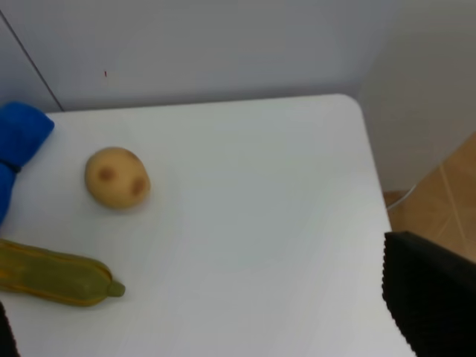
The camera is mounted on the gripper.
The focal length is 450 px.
Operator: Planning a pinch grasp: is the potato narrower than the 10 centimetres finger gap? Reply YES or NO.
Robot: YES
Operator: What's the depth of the potato in this frame? Reply in plain English.
Robot: I'd estimate 52.1 centimetres.
Operator: From where this photo was taken, how far away is the blue cloth? Reply in plain English.
Robot: Around 54.5 centimetres.
